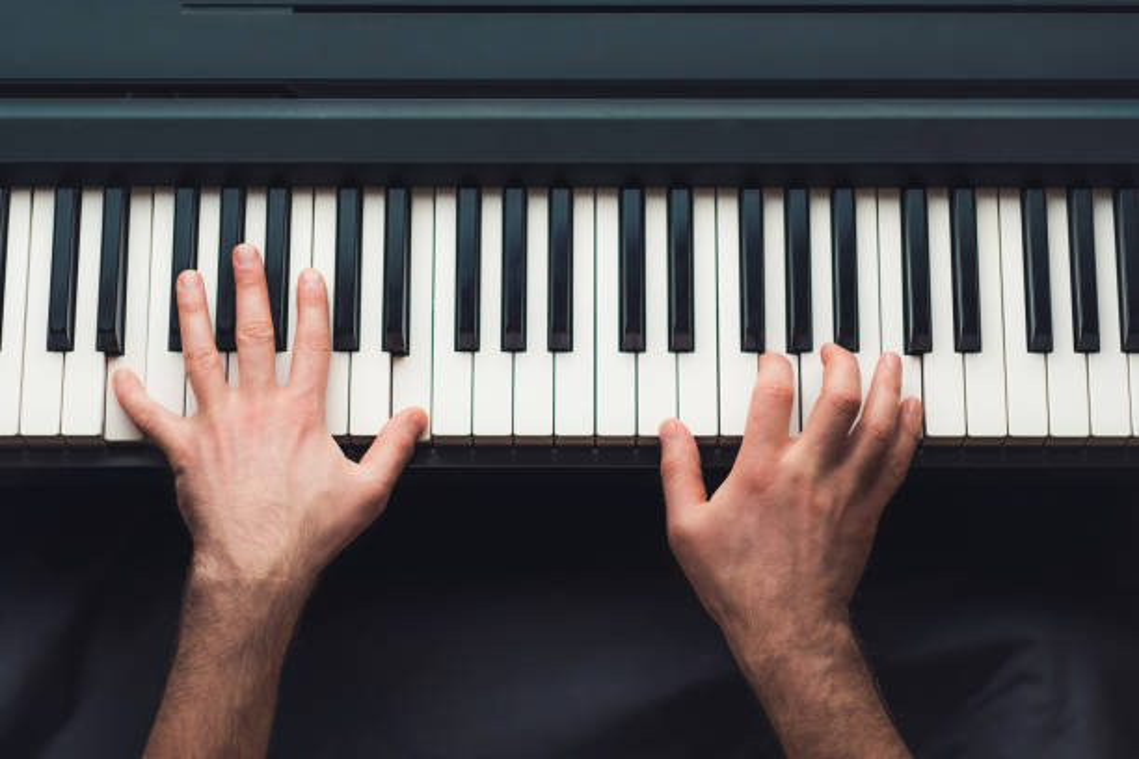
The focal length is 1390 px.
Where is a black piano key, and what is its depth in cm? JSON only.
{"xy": [112, 274], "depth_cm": 78.7}
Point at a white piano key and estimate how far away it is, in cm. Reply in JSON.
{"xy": [133, 313], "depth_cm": 79.3}
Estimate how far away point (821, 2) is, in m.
0.798
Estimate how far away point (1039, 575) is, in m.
0.873
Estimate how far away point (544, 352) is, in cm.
79.0
